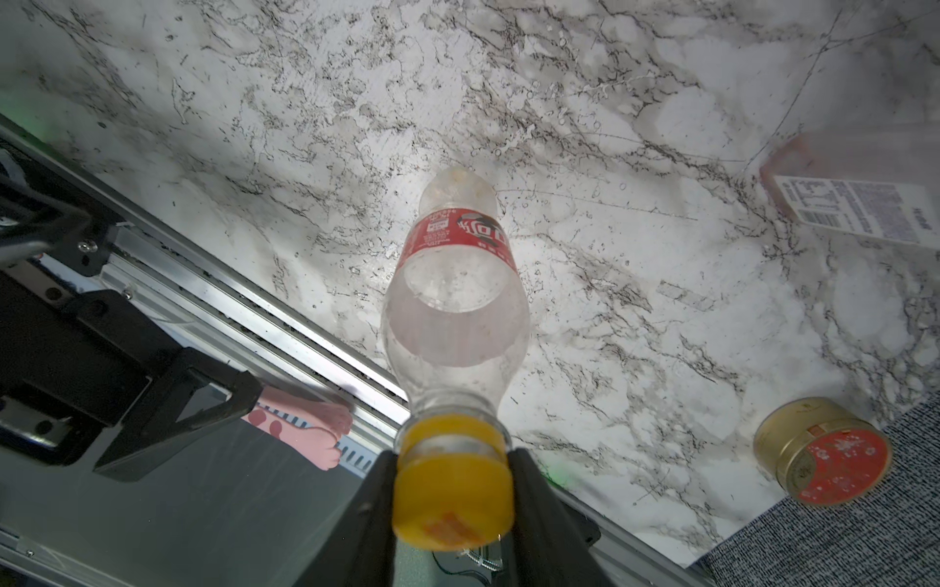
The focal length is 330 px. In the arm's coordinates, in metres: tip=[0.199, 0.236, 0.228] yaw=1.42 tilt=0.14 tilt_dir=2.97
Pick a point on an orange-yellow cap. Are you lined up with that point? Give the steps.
Orange-yellow cap: pixel (453, 498)
Going straight down, the gripper lands at: (460, 472)
Offset right in the picture ~ -0.001 m
Offset up in the picture ~ 0.016 m, after correcting for the viewing angle (in raw pixels, the point is below the landing spot)
Picture right, in the arm's axes = (cos(yaw), sin(yaw)) = (cos(1.42), sin(1.42)) = (0.150, 0.989)
Picture up, in the arm's axes = (-sin(yaw), cos(yaw)) = (-0.989, 0.150)
Move = offset right * picture right + offset up * picture up = -0.001 * (0.150, 0.989) + 0.016 * (-0.989, 0.150) = (-0.016, 0.001) m
Target = tip + move = (0.199, 0.236) + (-0.016, 0.001) = (0.183, 0.237) m
Length of the move = sqrt((-0.016)**2 + 0.001**2) = 0.016 m
Lined up (within 0.02 m)? 0.016 < 0.02, so yes
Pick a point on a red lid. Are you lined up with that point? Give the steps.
Red lid: pixel (821, 453)
Going straight down, the gripper lands at: (460, 472)
Offset right in the picture ~ 0.350 m
Offset up in the picture ~ -0.162 m, after correcting for the viewing angle (in raw pixels, the point is above the landing spot)
Picture right, in the arm's axes = (cos(yaw), sin(yaw)) = (cos(1.42), sin(1.42)) = (0.150, 0.989)
Picture up, in the arm's axes = (-sin(yaw), cos(yaw)) = (-0.989, 0.150)
Move = offset right * picture right + offset up * picture up = 0.350 * (0.150, 0.989) + (-0.162) * (-0.989, 0.150) = (0.213, 0.322) m
Target = tip + move = (0.199, 0.236) + (0.213, 0.322) = (0.412, 0.558) m
Length of the move = sqrt(0.213**2 + 0.322**2) = 0.386 m
Lined up (within 0.02 m)? 0.386 >= 0.02, so no
